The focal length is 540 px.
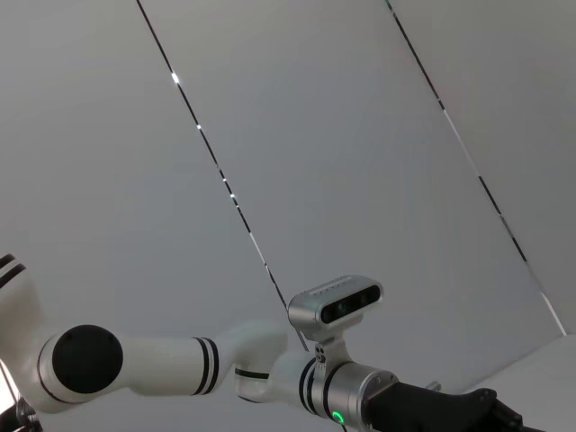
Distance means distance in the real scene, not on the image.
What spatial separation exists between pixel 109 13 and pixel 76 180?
286 millimetres

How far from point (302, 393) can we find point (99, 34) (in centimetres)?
69.2

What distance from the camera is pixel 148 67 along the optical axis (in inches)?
36.22

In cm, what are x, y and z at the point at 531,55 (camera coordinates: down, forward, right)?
(-21.5, 73.0, 31.5)

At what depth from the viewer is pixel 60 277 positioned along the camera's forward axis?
2.826 feet

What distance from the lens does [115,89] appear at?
35.74 inches

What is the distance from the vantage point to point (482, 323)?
950mm

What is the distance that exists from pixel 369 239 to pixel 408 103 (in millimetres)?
250

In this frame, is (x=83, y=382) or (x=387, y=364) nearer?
(x=83, y=382)

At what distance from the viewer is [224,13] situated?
3.102 feet

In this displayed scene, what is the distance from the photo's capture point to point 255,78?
3.095ft

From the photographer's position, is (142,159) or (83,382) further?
(142,159)

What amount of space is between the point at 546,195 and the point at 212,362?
1.849 feet

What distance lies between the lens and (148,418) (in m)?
0.85

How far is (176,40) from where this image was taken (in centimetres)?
93.1

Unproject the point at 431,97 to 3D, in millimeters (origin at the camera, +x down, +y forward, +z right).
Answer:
(-212, 968, 243)

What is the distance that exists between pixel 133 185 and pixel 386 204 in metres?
0.43

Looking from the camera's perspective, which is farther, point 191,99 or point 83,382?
point 191,99

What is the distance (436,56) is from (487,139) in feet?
0.54

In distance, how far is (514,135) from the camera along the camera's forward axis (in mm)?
833

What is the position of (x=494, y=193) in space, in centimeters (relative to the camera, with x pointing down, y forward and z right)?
(-4.1, 95.1, 34.8)
